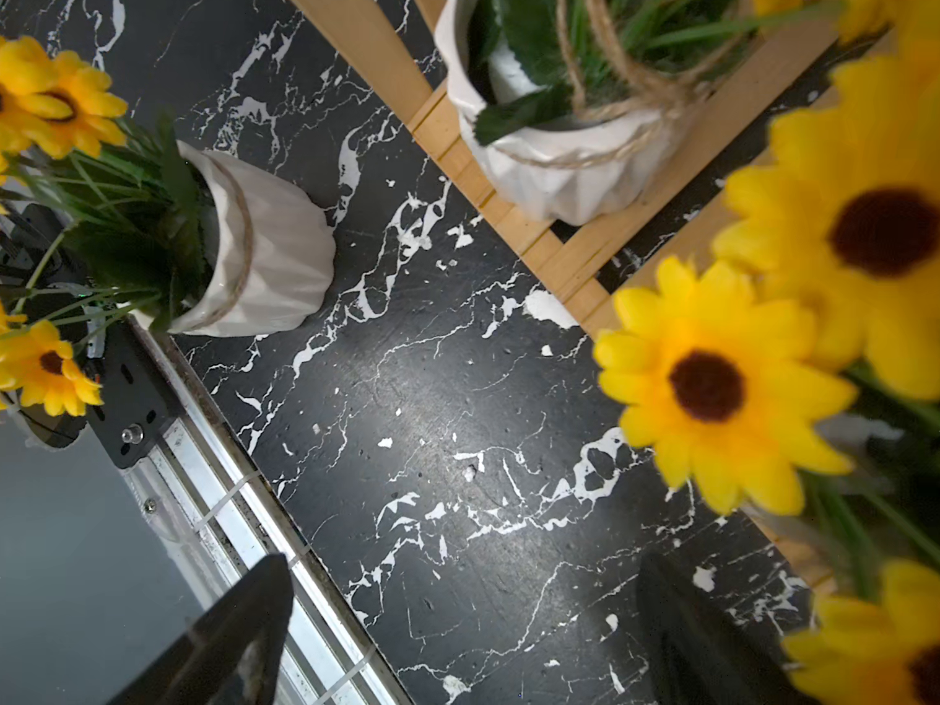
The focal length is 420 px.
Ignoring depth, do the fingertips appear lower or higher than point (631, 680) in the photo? higher
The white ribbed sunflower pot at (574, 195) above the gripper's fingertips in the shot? yes
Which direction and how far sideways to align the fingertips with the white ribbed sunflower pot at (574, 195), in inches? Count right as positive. +1.5
